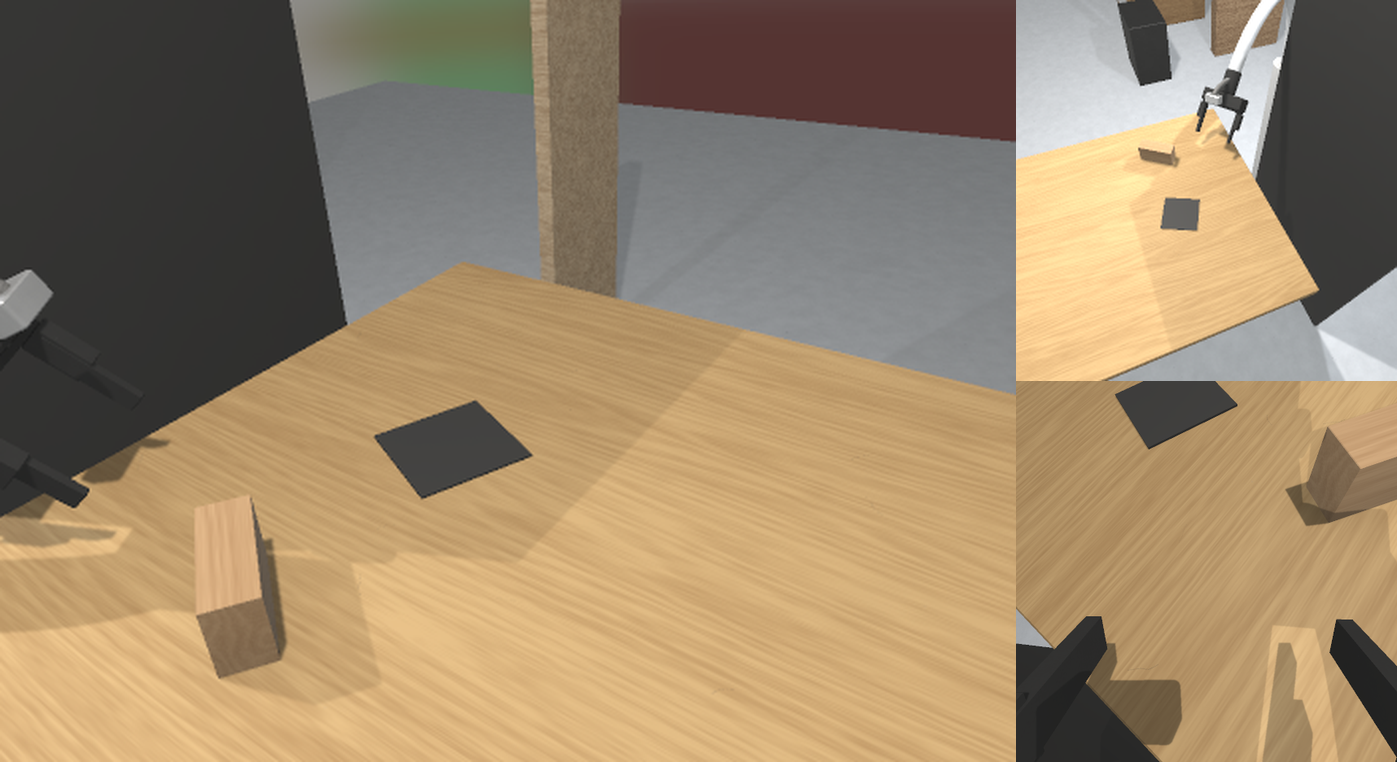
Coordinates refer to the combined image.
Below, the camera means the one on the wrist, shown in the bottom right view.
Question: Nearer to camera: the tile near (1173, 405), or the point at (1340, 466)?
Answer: the point at (1340, 466)

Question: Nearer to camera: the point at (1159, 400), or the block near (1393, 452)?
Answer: the block near (1393, 452)

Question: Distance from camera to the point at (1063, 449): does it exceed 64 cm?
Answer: no

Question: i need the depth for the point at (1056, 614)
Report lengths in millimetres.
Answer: approximately 190 mm

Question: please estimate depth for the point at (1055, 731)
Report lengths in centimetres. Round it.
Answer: approximately 51 cm

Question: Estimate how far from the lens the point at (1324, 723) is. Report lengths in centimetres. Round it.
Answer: approximately 14 cm

